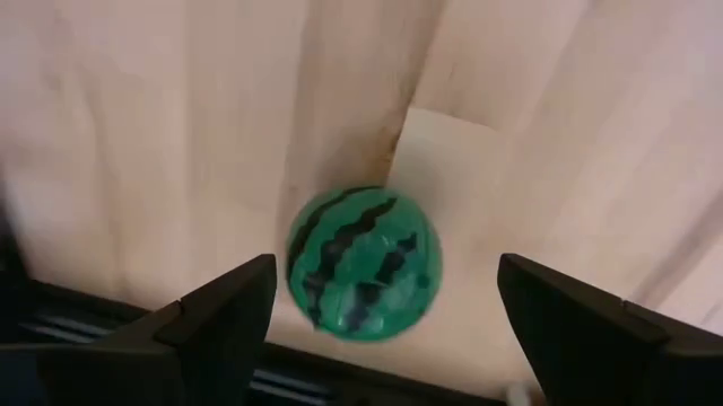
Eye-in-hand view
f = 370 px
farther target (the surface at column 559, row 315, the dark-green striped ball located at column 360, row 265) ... The dark-green striped ball located at column 360, row 265
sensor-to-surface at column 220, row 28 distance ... 13.7 centimeters
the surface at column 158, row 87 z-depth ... 15.1 centimeters
